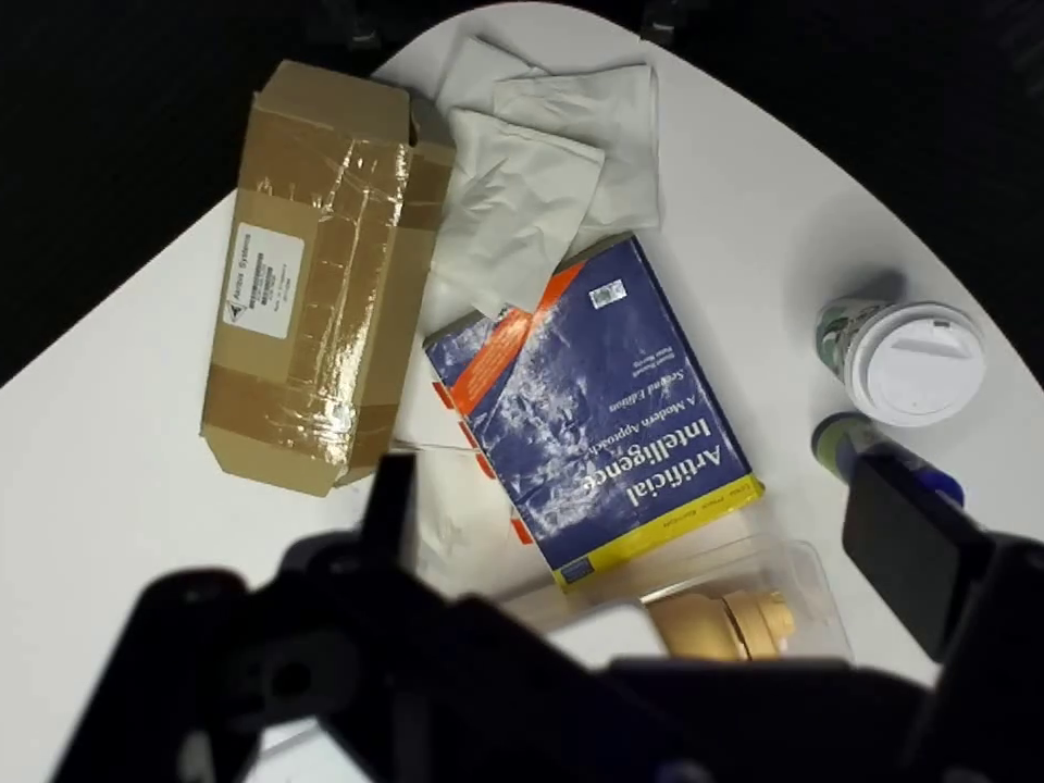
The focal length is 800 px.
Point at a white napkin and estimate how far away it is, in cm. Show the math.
Position in the image: (524, 175)
Edges: (476, 307), (529, 129)
Apparent size = sqrt((529 - 476)^2 + (307 - 129)^2) = 186 px
Physical size ≈ 13.6 cm
Distance = focal length * physical size / apparent size = 800 * 13.6 / 186 = 58.5 cm
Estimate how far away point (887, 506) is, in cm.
14.5
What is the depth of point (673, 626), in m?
0.66
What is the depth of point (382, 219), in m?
0.57
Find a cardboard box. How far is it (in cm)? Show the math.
Position in the image: (350, 148)
Edges: (278, 484), (363, 81)
Apparent size = sqrt((363 - 278)^2 + (484 - 81)^2) = 412 px
Physical size ≈ 31.3 cm
Distance = focal length * physical size / apparent size = 800 * 31.3 / 412 = 60.8 cm
